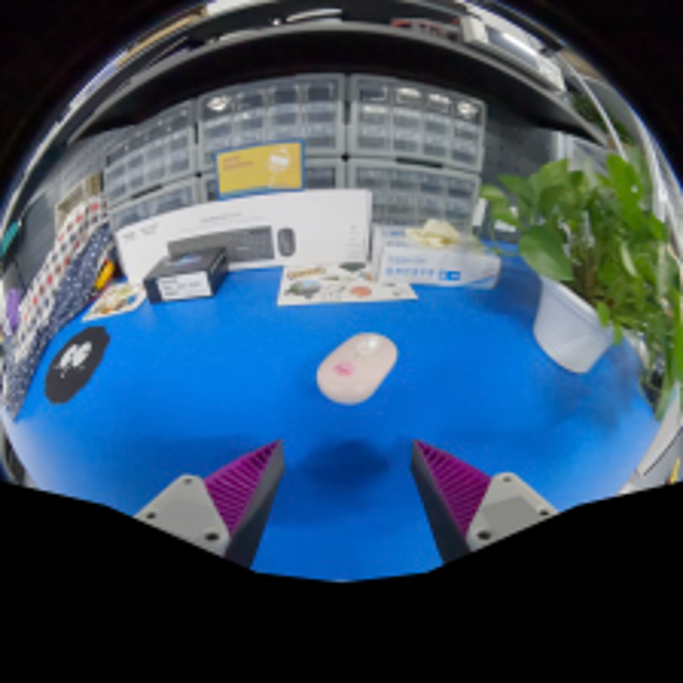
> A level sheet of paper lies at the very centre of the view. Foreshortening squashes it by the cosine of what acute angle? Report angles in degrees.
49 deg
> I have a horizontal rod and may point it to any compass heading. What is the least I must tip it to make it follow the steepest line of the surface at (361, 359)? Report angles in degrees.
9 deg
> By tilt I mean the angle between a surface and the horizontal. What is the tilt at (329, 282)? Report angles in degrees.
1 deg
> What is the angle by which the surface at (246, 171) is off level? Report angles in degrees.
89 deg
